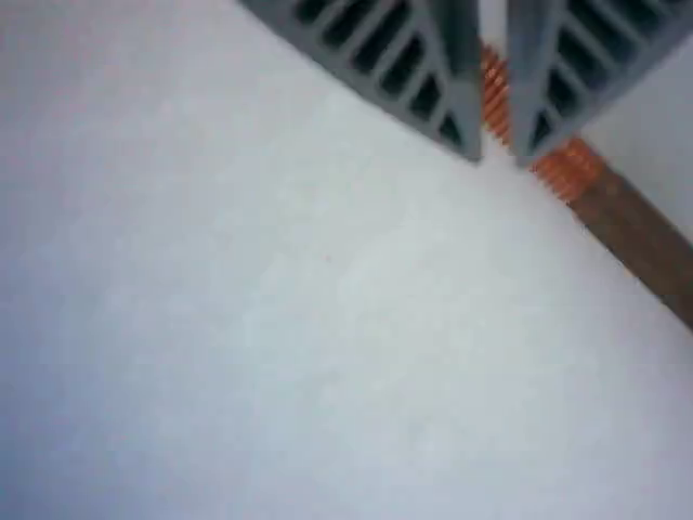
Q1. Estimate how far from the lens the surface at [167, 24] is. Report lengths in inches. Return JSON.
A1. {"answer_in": 8.0}

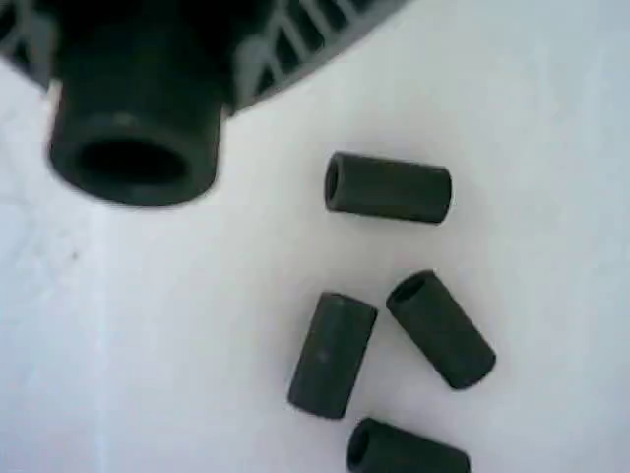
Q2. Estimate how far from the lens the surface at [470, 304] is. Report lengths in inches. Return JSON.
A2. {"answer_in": 11.0}

